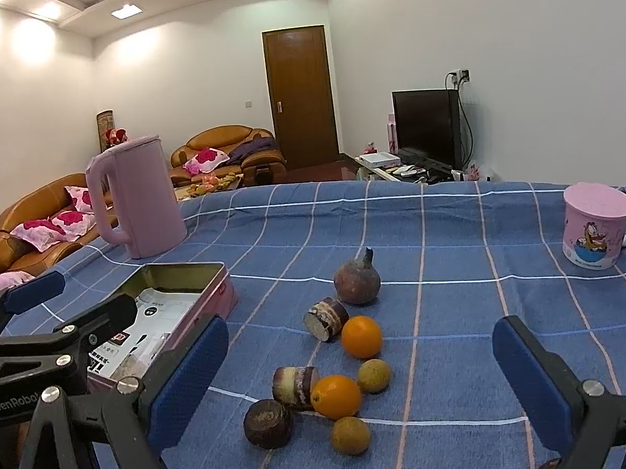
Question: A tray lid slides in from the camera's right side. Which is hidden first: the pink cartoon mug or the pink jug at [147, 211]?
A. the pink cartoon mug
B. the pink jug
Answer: A

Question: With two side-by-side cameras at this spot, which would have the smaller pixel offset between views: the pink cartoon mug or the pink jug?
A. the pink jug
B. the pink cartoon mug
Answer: A

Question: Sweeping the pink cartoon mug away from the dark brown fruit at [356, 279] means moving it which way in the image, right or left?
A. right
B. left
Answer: A

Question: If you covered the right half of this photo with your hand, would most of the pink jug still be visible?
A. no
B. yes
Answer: B

